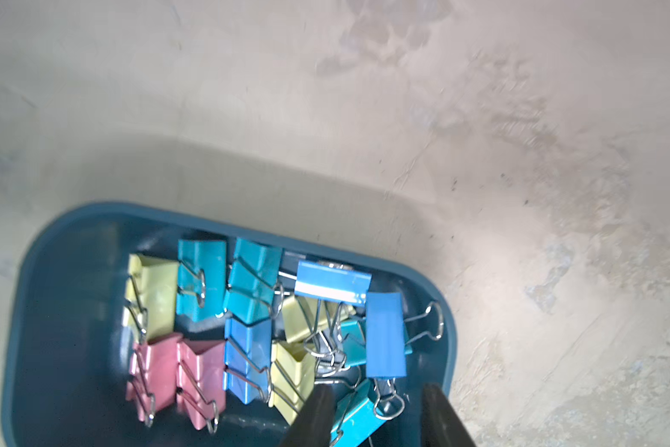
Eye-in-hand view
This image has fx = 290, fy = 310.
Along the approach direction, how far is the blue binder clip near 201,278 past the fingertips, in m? Along the gripper's pointing direction, the blue binder clip near 201,278 lies ahead of the fingertips by 0.107 metres.
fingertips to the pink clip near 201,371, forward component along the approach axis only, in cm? Counting only the direction the gripper points, the pink clip near 201,371 is ahead of the jaw tips by 7.8 centimetres.
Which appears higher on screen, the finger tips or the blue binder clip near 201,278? In the photo, the blue binder clip near 201,278 appears higher than the finger tips.
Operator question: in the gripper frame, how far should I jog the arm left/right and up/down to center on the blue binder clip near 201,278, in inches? The alignment correction needed for the blue binder clip near 201,278 in the end effector's frame is 4.9 inches to the left and 1.0 inches down.
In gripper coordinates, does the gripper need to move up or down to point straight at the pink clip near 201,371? In the gripper's frame, the vertical direction toward the pink clip near 201,371 is down.
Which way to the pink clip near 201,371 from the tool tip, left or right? Measured against the claw, the pink clip near 201,371 lies left.
